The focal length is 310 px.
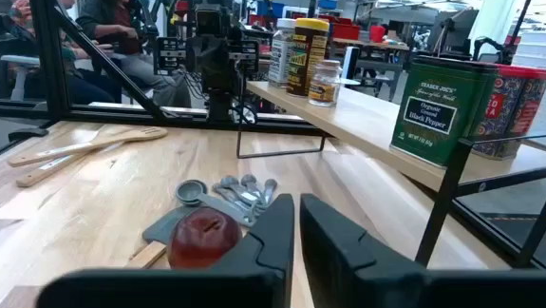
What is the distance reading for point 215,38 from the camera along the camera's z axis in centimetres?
52.7

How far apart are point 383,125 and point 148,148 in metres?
0.434

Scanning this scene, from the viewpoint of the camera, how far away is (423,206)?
49.1 cm

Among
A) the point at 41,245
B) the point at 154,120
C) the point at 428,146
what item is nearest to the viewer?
the point at 428,146

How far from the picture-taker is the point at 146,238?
0.343m

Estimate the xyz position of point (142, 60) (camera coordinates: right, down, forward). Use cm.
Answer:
(-97.0, -69.6, 227.7)

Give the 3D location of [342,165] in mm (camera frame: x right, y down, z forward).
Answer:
(136, 24, 612)

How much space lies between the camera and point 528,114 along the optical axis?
0.929 ft

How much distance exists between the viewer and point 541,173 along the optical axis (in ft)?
0.959

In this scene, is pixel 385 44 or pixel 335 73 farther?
pixel 385 44

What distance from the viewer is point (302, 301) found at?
283mm

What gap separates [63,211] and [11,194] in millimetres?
90

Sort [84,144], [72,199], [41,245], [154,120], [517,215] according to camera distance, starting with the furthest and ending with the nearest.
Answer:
[154,120] > [84,144] > [517,215] > [72,199] > [41,245]

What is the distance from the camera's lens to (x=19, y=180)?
16.62 inches

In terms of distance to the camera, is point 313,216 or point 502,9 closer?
point 313,216

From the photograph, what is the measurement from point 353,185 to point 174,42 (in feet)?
1.336

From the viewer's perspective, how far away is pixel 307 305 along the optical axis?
0.281 meters

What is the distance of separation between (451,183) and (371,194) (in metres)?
0.291

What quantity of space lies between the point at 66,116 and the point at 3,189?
0.326m

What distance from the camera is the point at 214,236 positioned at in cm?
27.9

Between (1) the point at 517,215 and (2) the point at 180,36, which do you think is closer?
(1) the point at 517,215

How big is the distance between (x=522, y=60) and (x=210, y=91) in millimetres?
1077

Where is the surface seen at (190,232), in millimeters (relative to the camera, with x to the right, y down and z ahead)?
(-76, 72, 278)
